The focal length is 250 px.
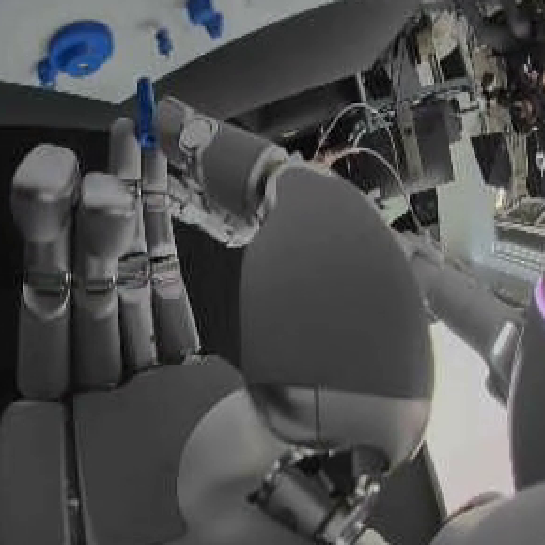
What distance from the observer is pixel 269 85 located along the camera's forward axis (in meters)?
0.515

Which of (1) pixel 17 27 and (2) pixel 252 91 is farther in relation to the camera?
(2) pixel 252 91

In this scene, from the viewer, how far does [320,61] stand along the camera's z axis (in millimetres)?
445

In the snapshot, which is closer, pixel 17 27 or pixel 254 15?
pixel 17 27

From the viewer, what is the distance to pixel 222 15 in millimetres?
198

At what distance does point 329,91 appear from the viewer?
1.234m

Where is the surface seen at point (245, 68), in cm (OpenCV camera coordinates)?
(-3.4, -27.6, 37.1)

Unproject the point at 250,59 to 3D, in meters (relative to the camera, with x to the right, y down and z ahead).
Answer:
(-0.021, -0.269, 0.342)

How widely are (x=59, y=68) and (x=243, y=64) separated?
0.298 meters

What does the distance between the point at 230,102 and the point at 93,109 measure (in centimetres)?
33.9

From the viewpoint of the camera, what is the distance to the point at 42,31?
95mm

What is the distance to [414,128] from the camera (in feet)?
3.635

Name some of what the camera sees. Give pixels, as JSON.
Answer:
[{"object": "small blue peg", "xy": [143, 113]}]

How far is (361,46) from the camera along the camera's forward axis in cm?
41.6

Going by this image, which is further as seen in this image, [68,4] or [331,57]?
[331,57]

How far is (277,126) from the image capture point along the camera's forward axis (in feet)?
4.531

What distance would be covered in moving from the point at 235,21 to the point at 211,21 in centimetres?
5.2

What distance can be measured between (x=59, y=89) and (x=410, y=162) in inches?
53.59
